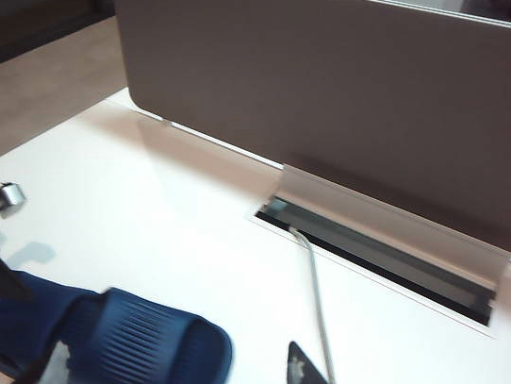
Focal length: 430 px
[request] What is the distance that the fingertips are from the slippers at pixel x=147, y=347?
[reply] around 38.5cm
